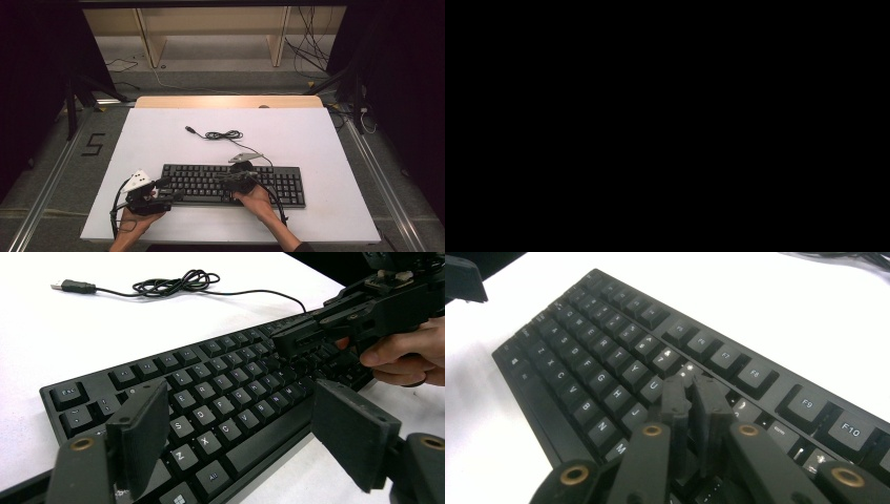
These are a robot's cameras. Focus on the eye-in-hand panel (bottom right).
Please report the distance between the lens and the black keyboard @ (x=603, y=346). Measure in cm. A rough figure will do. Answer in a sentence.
Measured from the camera, the black keyboard @ (x=603, y=346) is 16 centimetres away.
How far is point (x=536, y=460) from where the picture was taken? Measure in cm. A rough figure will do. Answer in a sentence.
The range from the camera to point (x=536, y=460) is 15 centimetres.
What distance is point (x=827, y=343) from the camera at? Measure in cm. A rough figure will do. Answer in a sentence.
Point (x=827, y=343) is at a depth of 14 centimetres.
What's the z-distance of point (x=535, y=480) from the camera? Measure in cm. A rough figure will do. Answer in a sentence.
As far as I can tell, point (x=535, y=480) is 15 centimetres from the camera.
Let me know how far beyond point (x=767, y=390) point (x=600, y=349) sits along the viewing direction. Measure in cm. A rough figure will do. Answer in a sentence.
Taking point (x=767, y=390) as the reference, point (x=600, y=349) is farther away by 4 centimetres.
